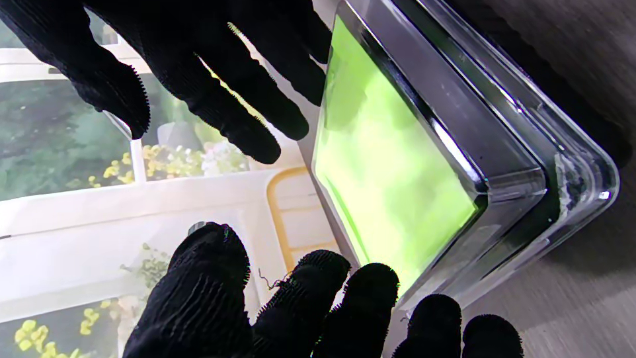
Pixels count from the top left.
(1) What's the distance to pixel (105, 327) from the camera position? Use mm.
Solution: about 308 millimeters
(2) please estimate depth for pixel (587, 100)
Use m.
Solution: about 0.138 meters
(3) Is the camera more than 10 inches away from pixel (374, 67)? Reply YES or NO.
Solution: NO
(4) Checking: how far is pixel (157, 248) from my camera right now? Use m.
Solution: about 0.360 meters
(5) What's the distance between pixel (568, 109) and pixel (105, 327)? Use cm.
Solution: about 36.4 centimeters
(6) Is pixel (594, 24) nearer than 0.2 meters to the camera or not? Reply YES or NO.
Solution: YES
